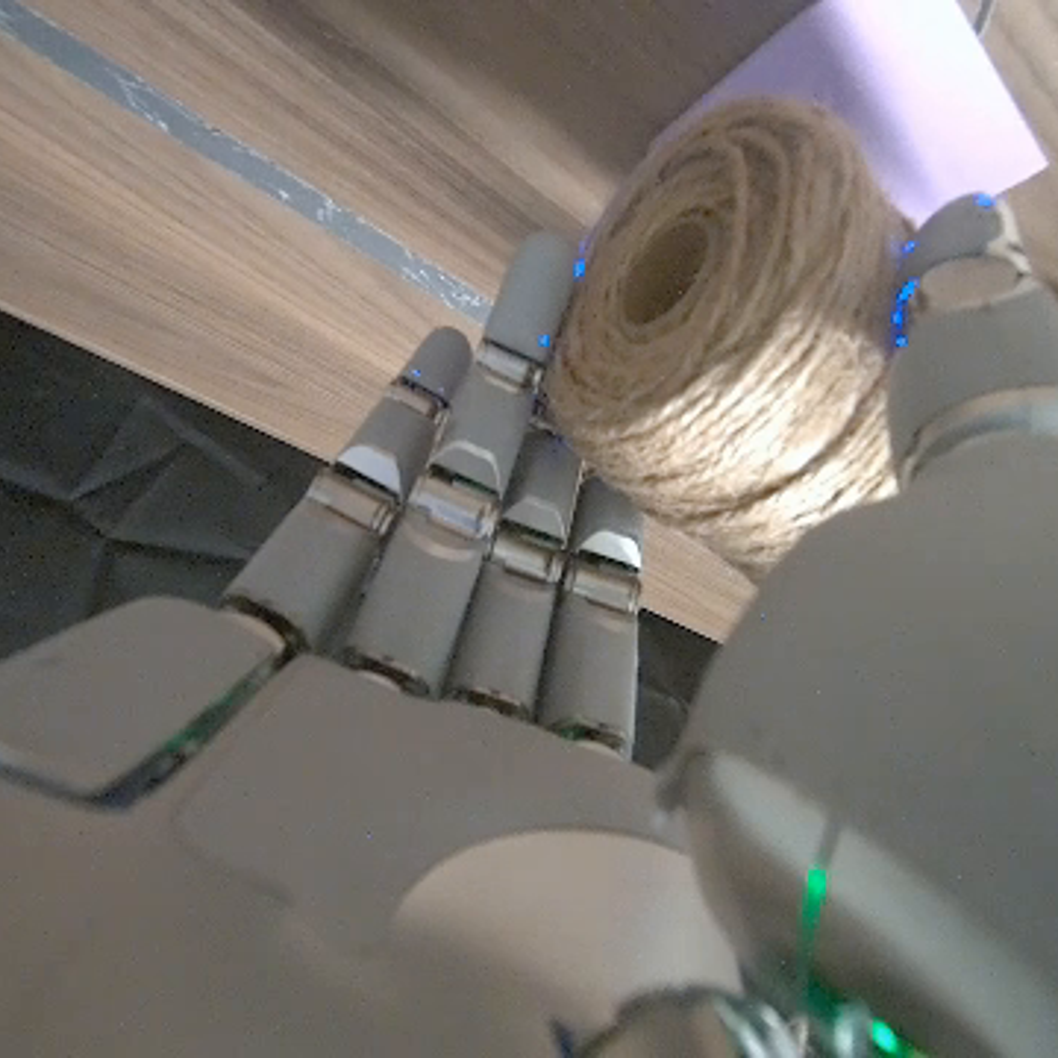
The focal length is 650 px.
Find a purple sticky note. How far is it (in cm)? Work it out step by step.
Position in the image: (877, 57)
Edge pixels: (756, 51), (1035, 145)
Size in pixels = √((1035 − 756)² + (145 − 51)²) = 294 px
Real size ≈ 7.9 cm
Distance from the camera = focal length × real size ÷ size in pixels = 650 × 7.9 ÷ 294 = 17.5 cm
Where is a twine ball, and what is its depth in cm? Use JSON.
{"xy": [727, 339], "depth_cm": 9.5}
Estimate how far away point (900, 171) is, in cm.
18.8
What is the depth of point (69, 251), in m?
0.335
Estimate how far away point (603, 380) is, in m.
0.113
